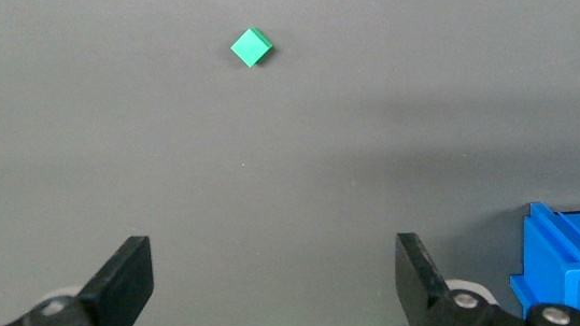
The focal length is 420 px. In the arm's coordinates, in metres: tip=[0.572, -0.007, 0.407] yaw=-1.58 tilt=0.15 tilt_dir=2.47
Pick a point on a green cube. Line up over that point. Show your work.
Green cube: pixel (253, 45)
Going straight down, the gripper lands at: (321, 88)
Offset right in the image: about -0.083 m
Offset up in the image: about 0.061 m
Image right, in the arm's axes = (cos(yaw), sin(yaw)) = (cos(-1.58), sin(-1.58)) = (-0.009, -1.000)
Image up, in the arm's axes = (-sin(yaw), cos(yaw)) = (1.000, -0.009)
Move = offset right * image right + offset up * image up = -0.083 * (-0.009, -1.000) + 0.061 * (1.000, -0.009) = (0.062, 0.082) m
Goal = tip + move = (0.572, -0.007) + (0.062, 0.082) = (0.634, 0.075) m
Length of the move = sqrt(0.062^2 + 0.082^2) = 0.103 m
Lined up before moving (within 0.02 m)? 0.103 >= 0.02, so no
